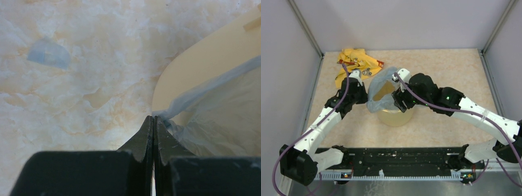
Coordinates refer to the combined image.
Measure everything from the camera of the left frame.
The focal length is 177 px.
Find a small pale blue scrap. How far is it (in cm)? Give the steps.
Position in the image: (48, 53)
Edge pixels: (46, 65), (53, 42)
Apparent size = √((53 − 46)² + (65 − 42)²) = 24 px
Actual size ≈ 3.6 cm
Distance = focal length × actual size ÷ apparent size = 177 × 3.6 ÷ 24 = 26.6 cm
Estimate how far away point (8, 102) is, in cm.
25.0
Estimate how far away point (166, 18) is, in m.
0.309
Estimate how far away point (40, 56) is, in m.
0.259
